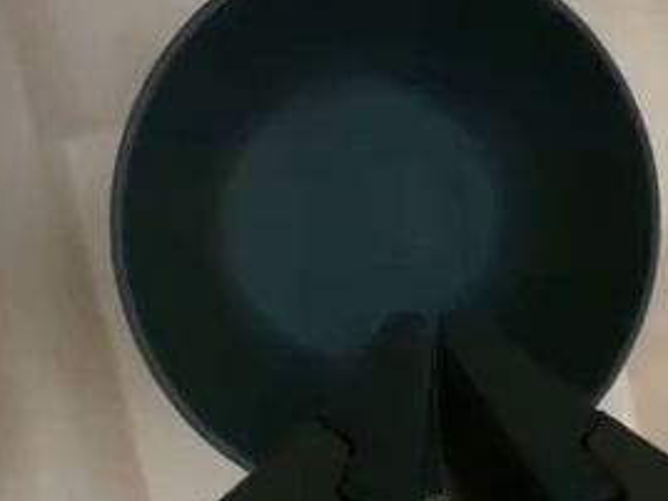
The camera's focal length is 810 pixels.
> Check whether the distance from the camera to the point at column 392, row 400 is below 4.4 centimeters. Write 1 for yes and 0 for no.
0
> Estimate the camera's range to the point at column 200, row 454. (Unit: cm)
27.7 centimeters.
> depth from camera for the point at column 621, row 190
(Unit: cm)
23.4 centimeters.
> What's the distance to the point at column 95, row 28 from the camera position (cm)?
26.4 centimeters.
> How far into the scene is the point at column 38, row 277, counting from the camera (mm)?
263 millimeters.
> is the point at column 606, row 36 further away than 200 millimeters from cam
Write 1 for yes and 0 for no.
1
